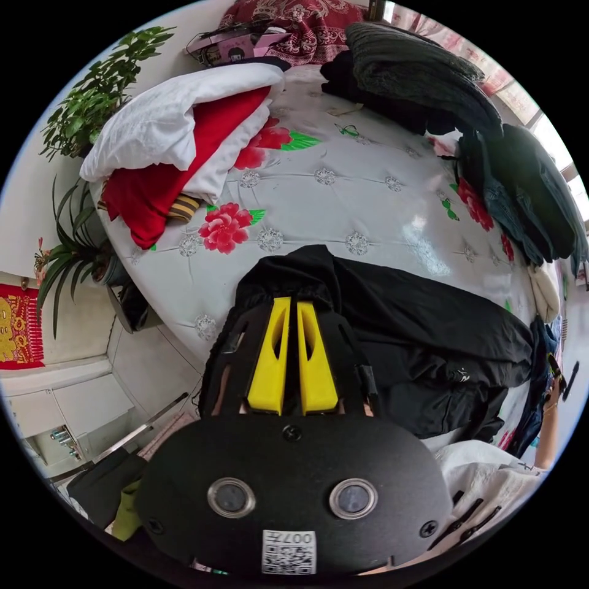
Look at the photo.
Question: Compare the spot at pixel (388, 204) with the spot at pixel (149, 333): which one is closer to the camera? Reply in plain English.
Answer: The spot at pixel (388, 204).

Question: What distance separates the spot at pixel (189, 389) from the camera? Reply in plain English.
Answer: I'd say 38.9 inches.

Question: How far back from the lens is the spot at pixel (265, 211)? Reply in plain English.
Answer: Depth: 9.0 inches.

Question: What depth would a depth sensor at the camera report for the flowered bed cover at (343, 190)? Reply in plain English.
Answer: Somewhere near 9.2 inches.

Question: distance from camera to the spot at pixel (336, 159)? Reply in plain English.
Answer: 9.3 inches.

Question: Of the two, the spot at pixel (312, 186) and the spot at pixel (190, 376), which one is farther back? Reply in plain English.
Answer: the spot at pixel (190, 376)

